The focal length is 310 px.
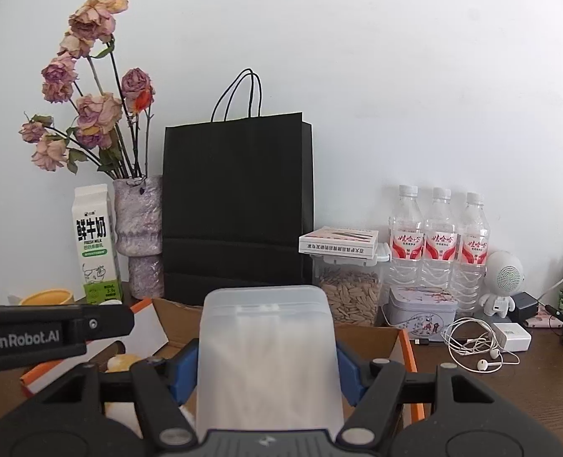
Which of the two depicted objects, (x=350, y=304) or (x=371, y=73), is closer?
(x=350, y=304)

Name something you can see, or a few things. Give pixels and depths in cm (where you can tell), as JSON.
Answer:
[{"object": "yellow plush toy", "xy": [122, 363]}, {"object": "box", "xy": [408, 347], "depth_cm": 26.8}, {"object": "frosted white plastic container", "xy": [268, 355], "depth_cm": 11.5}]

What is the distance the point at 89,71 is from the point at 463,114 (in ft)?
2.843

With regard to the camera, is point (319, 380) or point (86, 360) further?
point (86, 360)

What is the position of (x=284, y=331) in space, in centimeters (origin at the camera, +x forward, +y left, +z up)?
(12.1, -0.1, -4.1)

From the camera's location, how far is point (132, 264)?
0.552m

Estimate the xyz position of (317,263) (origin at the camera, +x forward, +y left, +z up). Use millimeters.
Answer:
(481, -57, -54)

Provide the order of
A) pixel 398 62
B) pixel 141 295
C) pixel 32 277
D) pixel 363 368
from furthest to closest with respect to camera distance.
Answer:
pixel 32 277
pixel 141 295
pixel 398 62
pixel 363 368

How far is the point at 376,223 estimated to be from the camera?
0.539 metres

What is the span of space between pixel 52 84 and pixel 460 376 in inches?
27.43

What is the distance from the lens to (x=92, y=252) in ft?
1.639

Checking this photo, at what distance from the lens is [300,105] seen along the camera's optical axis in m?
0.540

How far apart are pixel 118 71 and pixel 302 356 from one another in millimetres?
779

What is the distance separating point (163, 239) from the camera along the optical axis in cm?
52.3

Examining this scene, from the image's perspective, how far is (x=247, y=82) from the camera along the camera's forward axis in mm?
548

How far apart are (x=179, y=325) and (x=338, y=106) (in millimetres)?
445

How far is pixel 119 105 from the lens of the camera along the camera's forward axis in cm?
44.3

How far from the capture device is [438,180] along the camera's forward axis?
49.9 centimetres
